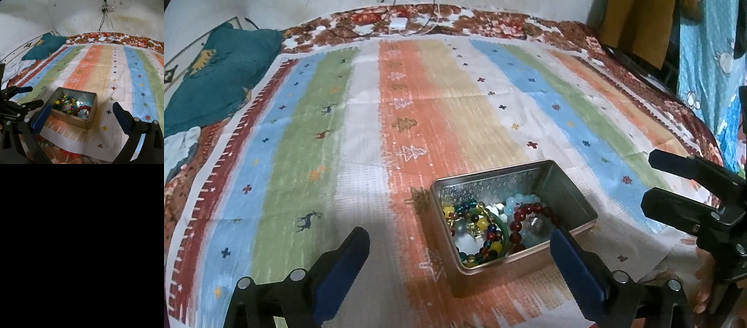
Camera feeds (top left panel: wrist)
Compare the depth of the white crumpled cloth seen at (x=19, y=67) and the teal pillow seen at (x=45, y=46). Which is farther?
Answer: It's the teal pillow.
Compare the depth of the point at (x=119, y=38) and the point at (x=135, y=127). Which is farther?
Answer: It's the point at (x=119, y=38).
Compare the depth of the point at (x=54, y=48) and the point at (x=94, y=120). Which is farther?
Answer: It's the point at (x=54, y=48).
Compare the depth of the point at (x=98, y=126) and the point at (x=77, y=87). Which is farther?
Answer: It's the point at (x=77, y=87).
